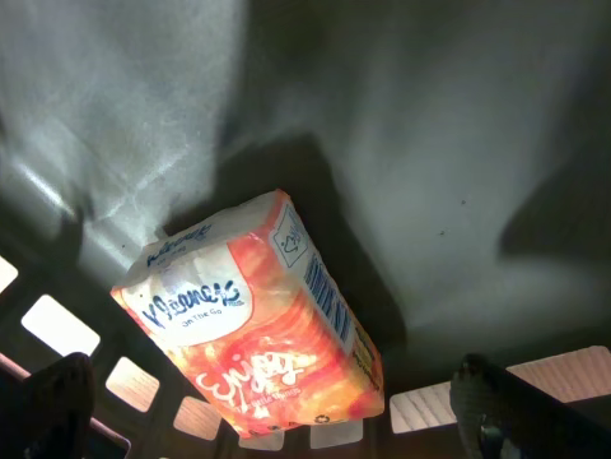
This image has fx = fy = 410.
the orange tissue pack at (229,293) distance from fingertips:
2 cm
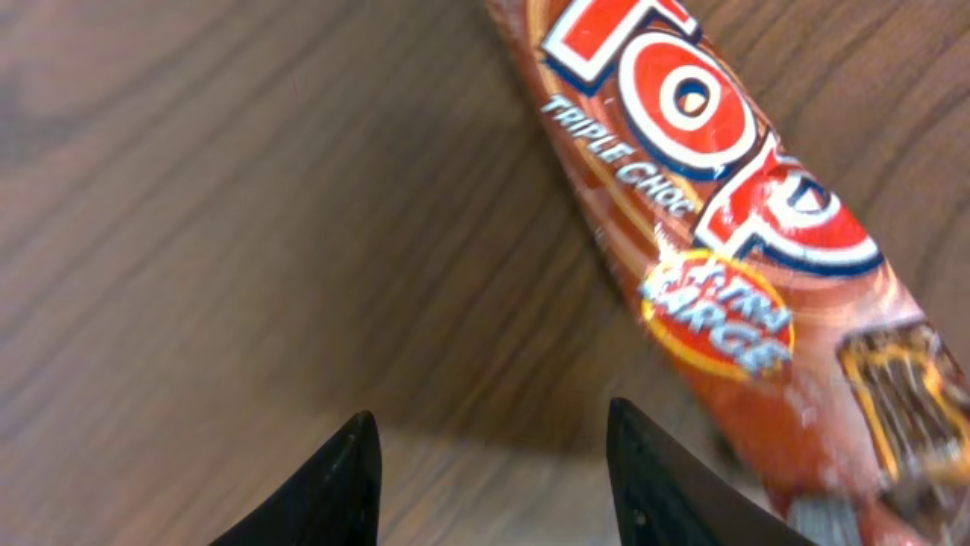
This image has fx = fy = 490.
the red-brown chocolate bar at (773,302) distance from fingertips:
6 cm
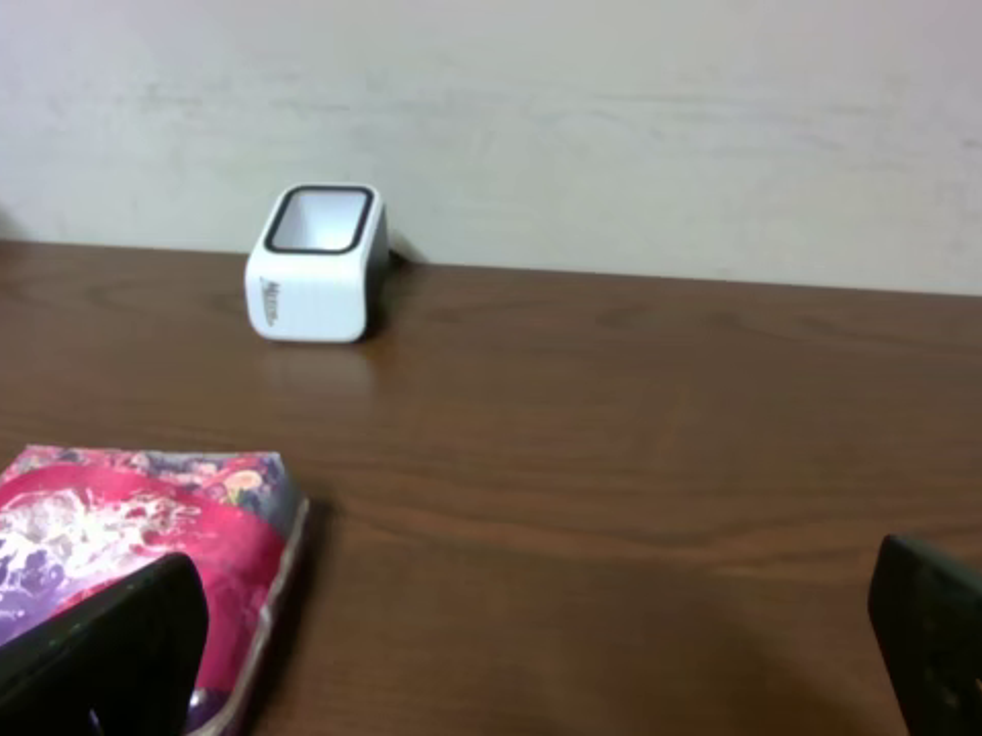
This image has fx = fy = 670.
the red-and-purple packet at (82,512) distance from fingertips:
23 cm
